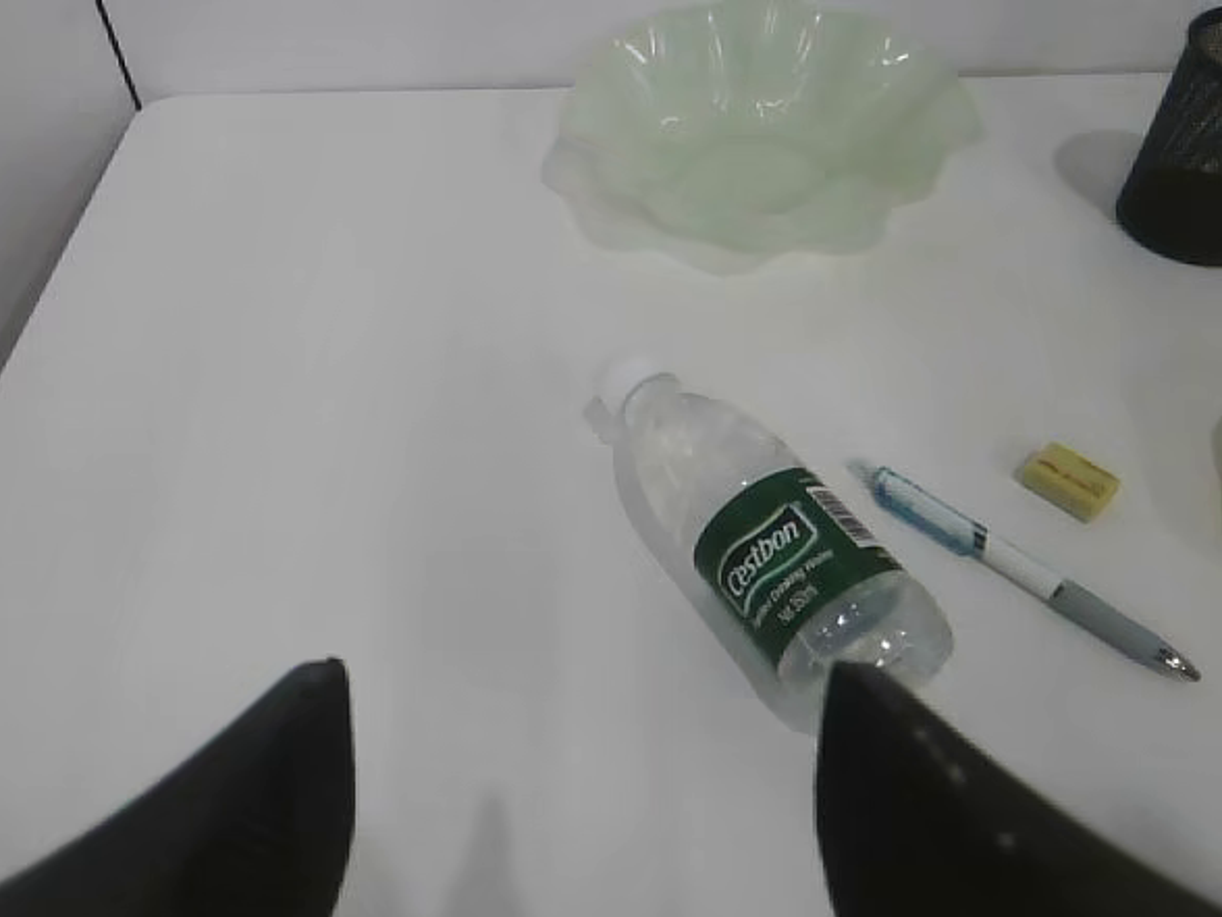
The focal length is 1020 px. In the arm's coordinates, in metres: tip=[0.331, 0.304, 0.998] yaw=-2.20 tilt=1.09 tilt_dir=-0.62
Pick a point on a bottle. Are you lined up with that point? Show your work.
Bottle: at (801, 572)
Going straight down, the gripper lands: below the picture
Gap right in the picture ≈ 0.078 m
Gap up in the picture ≈ 0.148 m
Picture right, in the arm's axes = (cos(yaw), sin(yaw)) = (cos(-2.20), sin(-2.20)) = (-0.589, -0.808)
Picture up, in the arm's axes = (-sin(yaw), cos(yaw)) = (0.808, -0.589)
Move = gap right × picture right + gap up × picture up = 0.078 × (-0.589, -0.808) + 0.148 × (0.808, -0.589) = (0.074, -0.150) m
New position = tip + move = (0.331, 0.304) + (0.074, -0.150) = (0.405, 0.154) m
Length of the move = √(0.074² + (-0.150)²) = 0.167 m
Lined up (within 0.02 m)? 0.167 ≥ 0.02, so no
